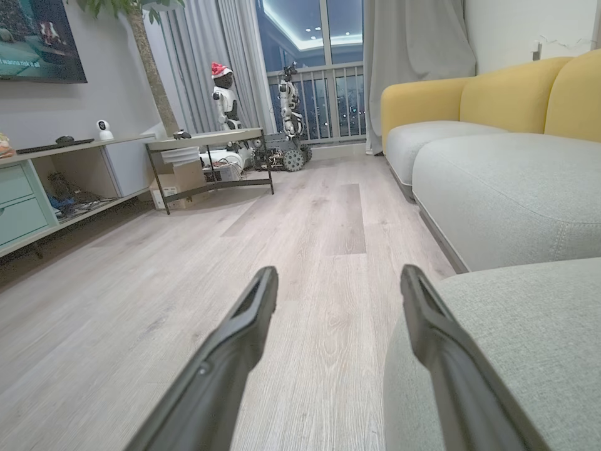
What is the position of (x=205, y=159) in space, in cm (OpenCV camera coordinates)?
(-76.1, -53.5, 265.0)

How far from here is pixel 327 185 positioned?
7.677 ft

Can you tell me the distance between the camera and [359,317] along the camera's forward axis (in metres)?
0.854

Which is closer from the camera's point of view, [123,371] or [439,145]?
[123,371]

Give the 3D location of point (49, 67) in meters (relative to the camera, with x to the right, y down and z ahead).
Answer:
(-1.439, -0.909, 1.924)

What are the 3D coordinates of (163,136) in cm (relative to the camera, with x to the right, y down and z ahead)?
(-116.4, -76.2, 282.0)

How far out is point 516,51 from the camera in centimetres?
203.6

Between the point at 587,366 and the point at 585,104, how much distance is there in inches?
53.29

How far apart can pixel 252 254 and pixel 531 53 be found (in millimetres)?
2149

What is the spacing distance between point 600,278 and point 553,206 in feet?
0.961

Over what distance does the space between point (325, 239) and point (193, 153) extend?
1.384 m

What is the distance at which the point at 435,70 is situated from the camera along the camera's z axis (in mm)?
2886

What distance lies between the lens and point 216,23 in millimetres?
3200

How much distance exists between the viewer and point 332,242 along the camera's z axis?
1353mm

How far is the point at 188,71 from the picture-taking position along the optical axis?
3262 millimetres

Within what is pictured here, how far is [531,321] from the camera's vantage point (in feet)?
0.814

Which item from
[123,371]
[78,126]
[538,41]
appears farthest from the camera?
[78,126]

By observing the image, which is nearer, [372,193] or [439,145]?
[439,145]

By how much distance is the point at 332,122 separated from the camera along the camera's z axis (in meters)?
3.672

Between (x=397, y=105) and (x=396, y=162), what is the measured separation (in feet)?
2.949

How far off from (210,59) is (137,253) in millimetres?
2465

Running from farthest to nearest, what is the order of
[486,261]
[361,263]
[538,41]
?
[538,41]
[361,263]
[486,261]
